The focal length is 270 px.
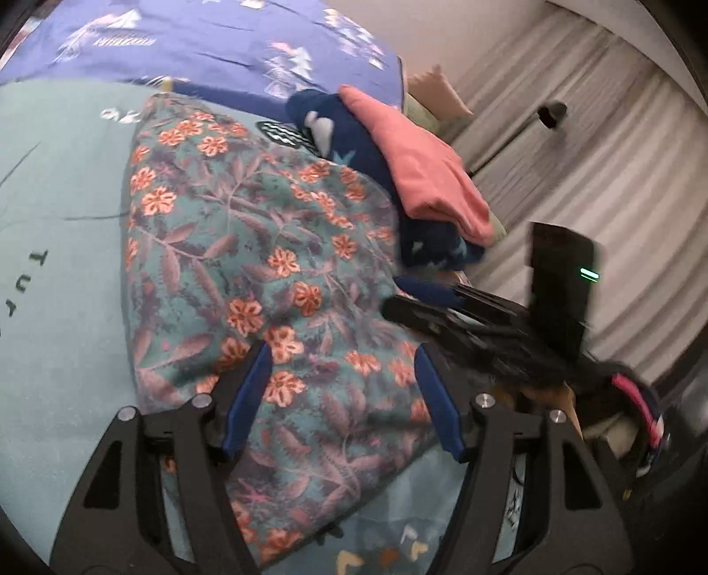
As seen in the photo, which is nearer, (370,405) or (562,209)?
(370,405)

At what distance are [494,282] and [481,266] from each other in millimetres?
114

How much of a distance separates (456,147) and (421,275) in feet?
4.605

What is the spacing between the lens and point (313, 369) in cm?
11.7

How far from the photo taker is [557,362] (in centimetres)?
11.4

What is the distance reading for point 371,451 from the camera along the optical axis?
0.106 meters

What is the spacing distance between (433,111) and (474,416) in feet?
5.122

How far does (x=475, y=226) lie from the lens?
29.5 centimetres

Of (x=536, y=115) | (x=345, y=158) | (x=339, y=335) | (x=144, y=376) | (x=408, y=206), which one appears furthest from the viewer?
(x=536, y=115)

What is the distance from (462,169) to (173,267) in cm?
37.5

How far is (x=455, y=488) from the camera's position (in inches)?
4.79

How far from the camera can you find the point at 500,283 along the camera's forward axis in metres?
1.233

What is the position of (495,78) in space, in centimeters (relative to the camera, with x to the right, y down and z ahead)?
(92.3, -120.1, 110.5)

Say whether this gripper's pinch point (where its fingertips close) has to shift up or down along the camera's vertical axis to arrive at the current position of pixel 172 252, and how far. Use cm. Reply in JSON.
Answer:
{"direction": "up", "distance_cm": 4.6}

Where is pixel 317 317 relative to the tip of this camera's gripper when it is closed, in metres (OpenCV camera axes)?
(-0.012, -0.015, 0.007)

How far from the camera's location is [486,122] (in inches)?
47.40

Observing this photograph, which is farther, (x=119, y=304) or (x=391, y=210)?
(x=391, y=210)

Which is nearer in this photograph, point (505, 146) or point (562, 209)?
point (562, 209)

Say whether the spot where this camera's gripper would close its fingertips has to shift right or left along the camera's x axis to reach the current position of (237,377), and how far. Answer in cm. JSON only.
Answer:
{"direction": "left", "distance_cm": 3.6}

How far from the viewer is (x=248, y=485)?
7.1cm

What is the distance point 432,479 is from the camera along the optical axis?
11.9 cm

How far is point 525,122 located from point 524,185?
0.389 metres

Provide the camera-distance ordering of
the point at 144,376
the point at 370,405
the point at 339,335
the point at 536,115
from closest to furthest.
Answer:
the point at 144,376
the point at 370,405
the point at 339,335
the point at 536,115

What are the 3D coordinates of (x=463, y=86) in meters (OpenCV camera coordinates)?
(0.765, -1.216, 1.271)

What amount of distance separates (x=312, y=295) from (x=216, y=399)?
0.077 metres

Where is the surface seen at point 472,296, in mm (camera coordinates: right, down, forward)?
(103, 14, 197)

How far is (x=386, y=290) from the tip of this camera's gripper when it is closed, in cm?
6.9
